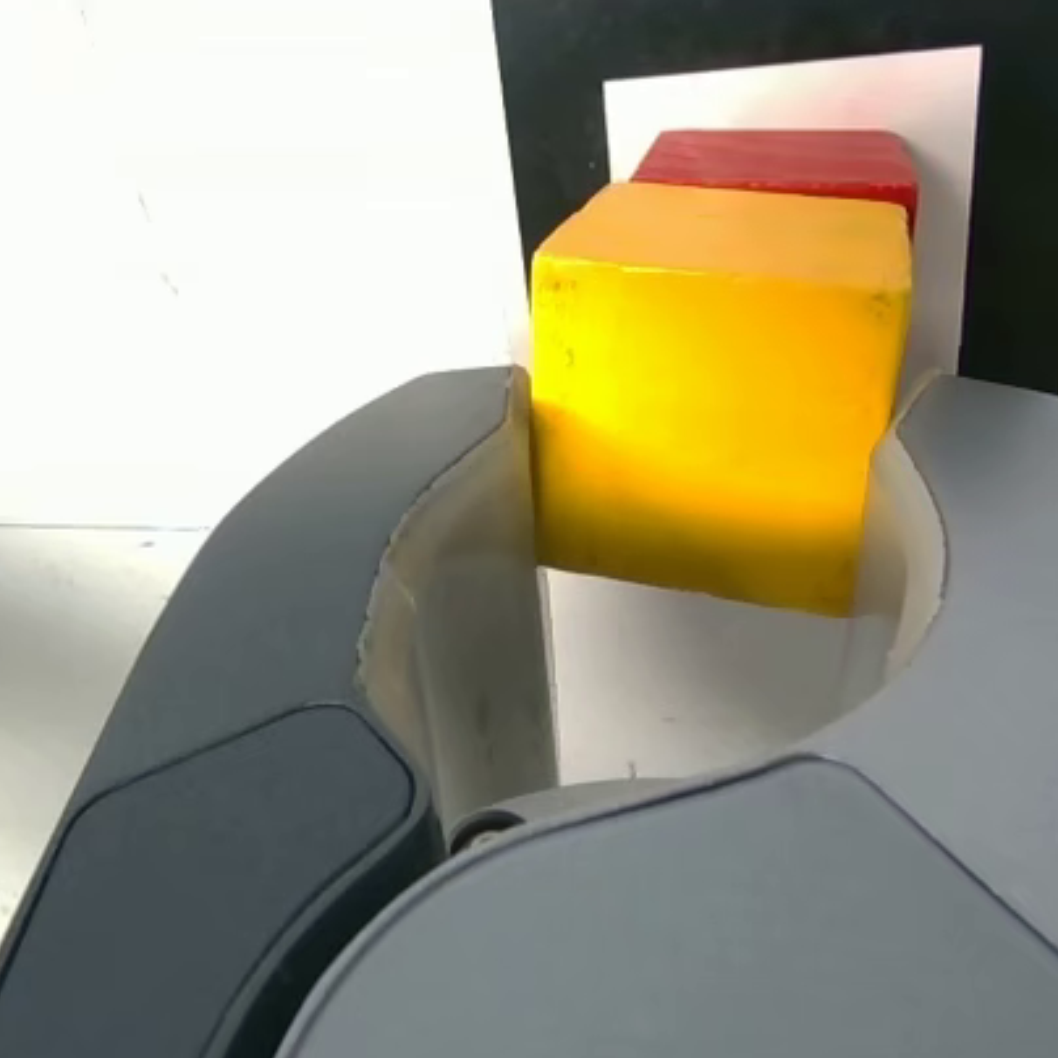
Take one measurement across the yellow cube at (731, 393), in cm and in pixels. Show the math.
Physical size: about 3.8 cm
Opposite edges: (532, 368), (888, 413)
Size in pixels = sqrt((888 - 532)^2 + (413 - 368)^2) = 359 px
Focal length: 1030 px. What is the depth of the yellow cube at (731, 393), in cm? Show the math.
Depth = focal length * physical size / size in pixels = 1030 * 3.8 / 359 = 10.9 cm
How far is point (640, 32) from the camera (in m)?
0.17
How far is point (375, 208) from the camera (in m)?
0.20
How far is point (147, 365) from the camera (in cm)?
22.5
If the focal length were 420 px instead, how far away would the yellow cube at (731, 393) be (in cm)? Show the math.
Depth = focal length * physical size / size in pixels = 420 * 3.8 / 359 = 4.4 cm
